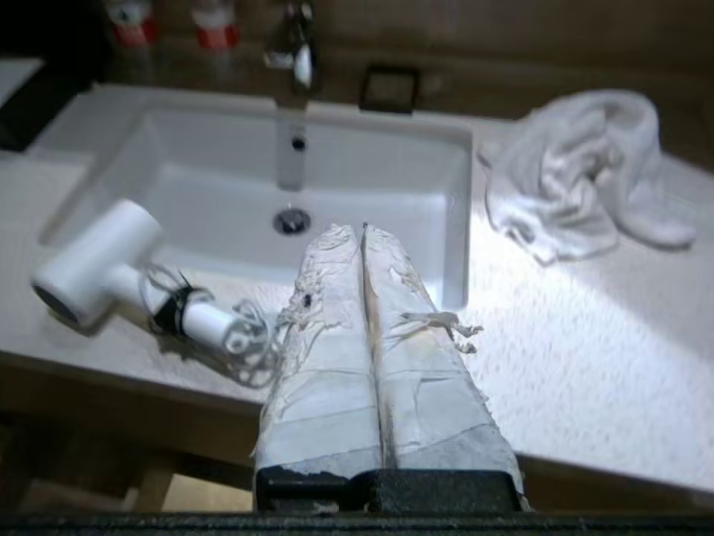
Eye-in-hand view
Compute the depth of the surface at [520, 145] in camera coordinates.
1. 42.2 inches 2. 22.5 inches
2. 22.5 inches
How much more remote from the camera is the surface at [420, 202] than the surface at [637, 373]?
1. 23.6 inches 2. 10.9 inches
2. 10.9 inches
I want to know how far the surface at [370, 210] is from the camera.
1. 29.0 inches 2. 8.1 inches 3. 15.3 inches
1. 29.0 inches
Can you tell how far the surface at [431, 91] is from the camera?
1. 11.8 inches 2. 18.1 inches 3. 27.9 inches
3. 27.9 inches
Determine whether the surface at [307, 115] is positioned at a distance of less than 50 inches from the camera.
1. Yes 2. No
1. Yes
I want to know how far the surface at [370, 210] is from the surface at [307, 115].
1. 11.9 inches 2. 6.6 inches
2. 6.6 inches
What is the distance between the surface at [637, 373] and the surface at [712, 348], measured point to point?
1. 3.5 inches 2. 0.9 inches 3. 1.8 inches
1. 3.5 inches
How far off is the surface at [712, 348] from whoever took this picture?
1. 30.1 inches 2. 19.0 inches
2. 19.0 inches
